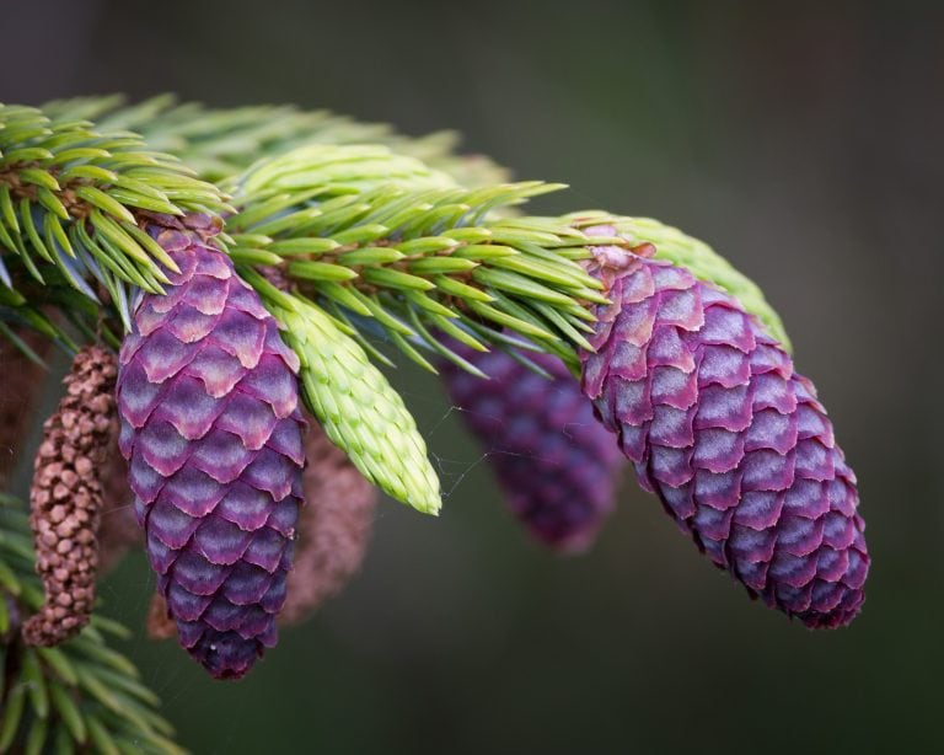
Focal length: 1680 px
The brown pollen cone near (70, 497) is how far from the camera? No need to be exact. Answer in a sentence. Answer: Relative to the camera, the brown pollen cone near (70, 497) sits at a depth of 0.15 meters.
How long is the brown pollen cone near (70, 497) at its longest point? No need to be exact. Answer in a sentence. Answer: End to end, the brown pollen cone near (70, 497) spans about 0.03 meters.
